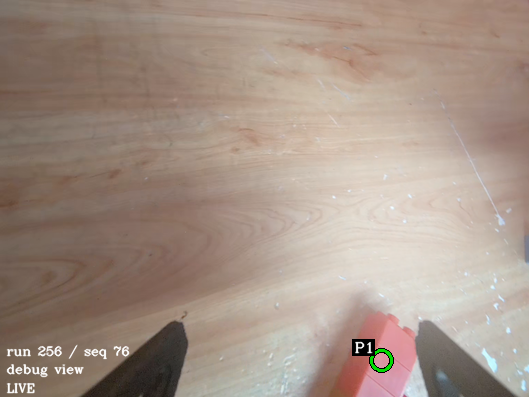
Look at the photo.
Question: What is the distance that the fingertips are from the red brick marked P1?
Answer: Approximately 10.5 centimetres

